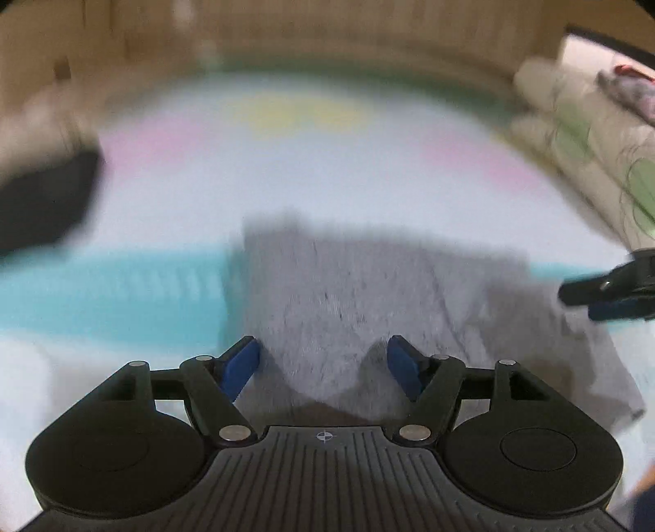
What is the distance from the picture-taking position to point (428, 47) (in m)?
0.939

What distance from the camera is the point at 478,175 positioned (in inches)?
20.75

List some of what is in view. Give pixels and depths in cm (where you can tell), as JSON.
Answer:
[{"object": "bed", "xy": [307, 172], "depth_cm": 44.5}, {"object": "grey pants", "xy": [369, 295]}]

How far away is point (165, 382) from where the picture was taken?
0.286ft

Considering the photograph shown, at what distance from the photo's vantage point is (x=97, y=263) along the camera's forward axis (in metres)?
0.275

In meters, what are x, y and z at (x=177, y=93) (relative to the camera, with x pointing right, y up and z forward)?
(-0.480, 0.594, 0.759)

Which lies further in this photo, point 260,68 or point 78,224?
point 260,68

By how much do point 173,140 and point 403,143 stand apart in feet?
1.525

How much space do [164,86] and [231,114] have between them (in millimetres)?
513

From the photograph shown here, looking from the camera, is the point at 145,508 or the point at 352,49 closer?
the point at 145,508

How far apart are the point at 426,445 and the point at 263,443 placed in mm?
37

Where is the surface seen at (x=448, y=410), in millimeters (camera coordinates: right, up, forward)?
(31, -34, 73)

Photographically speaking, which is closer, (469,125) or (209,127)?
(209,127)

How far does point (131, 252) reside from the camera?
0.293 m

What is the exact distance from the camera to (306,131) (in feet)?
1.869

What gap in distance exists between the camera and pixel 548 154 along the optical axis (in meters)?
0.571

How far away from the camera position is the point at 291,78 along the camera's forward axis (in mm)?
905

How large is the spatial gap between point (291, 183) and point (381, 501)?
0.418m
